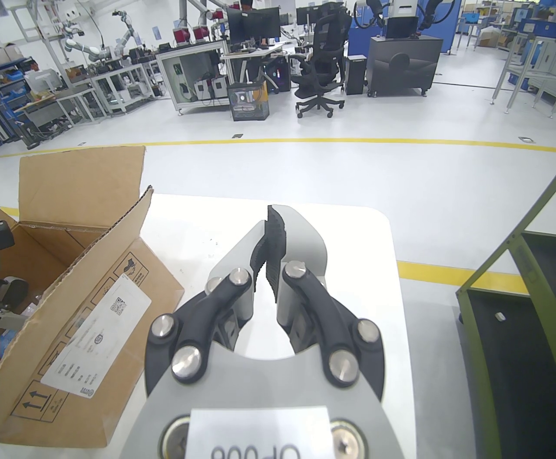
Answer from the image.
pixel (x=193, y=210) observed depth: 0.56 m
measured depth of pixel (x=360, y=131): 2.20 m
Euclidean distance pixel (x=347, y=149) to pixel (x=133, y=161): 2.00 m
pixel (x=424, y=113) vs pixel (x=347, y=149) closest: pixel (x=347, y=149)
